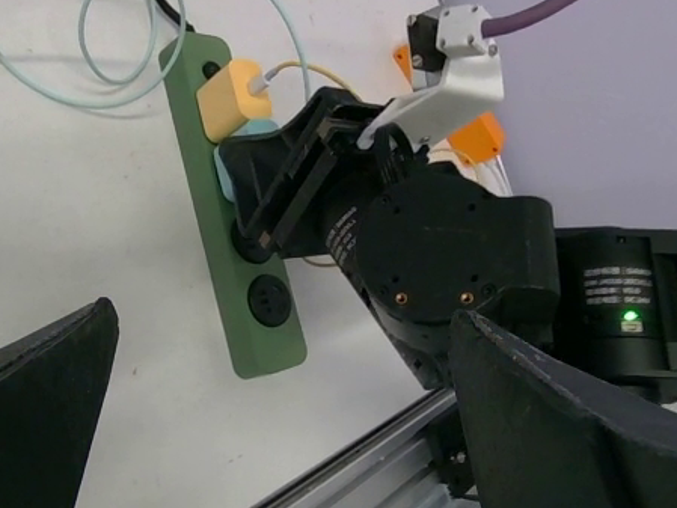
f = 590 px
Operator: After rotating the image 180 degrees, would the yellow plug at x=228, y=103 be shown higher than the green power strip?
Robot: no
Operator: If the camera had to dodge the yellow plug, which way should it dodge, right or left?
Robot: right
